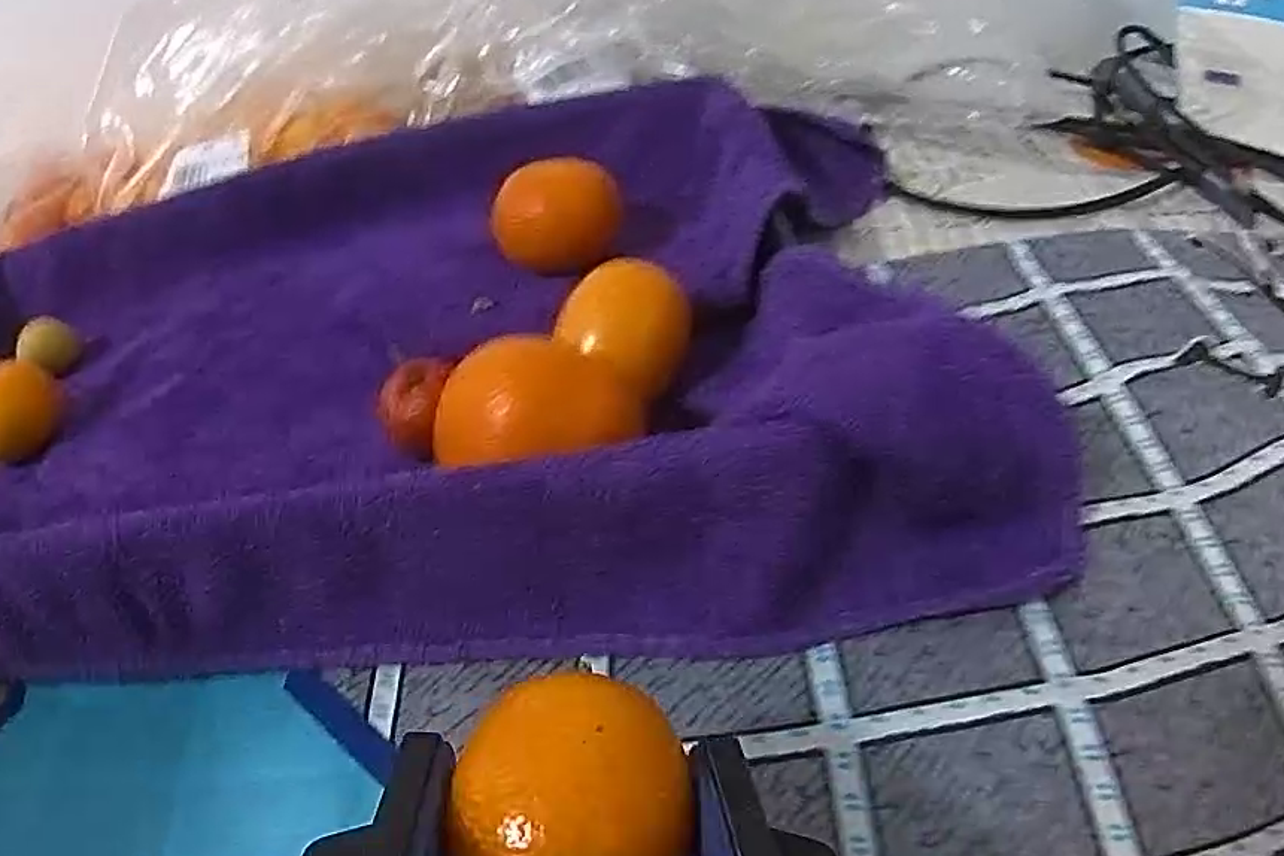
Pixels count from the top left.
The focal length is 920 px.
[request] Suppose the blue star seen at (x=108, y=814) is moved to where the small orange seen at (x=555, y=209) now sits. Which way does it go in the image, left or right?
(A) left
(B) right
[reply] (B)
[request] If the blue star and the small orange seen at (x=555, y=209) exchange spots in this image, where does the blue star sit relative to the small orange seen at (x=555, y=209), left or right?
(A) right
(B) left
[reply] (A)
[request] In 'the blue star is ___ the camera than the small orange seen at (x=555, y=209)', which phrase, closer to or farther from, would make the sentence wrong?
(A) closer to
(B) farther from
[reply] (B)
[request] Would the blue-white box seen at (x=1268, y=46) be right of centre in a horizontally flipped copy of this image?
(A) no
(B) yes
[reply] (A)
